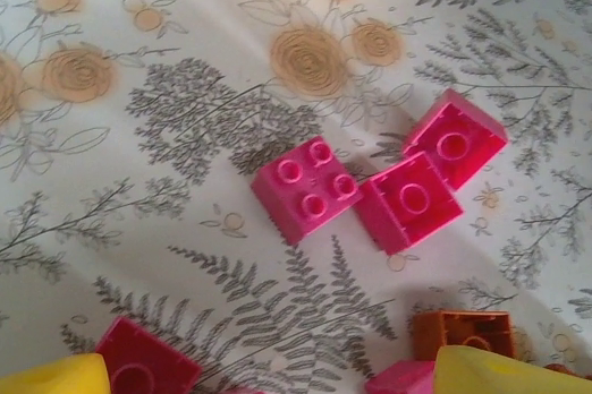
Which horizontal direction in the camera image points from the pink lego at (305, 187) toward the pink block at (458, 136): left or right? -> right
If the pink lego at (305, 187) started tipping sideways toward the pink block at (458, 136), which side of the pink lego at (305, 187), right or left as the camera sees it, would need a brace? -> right
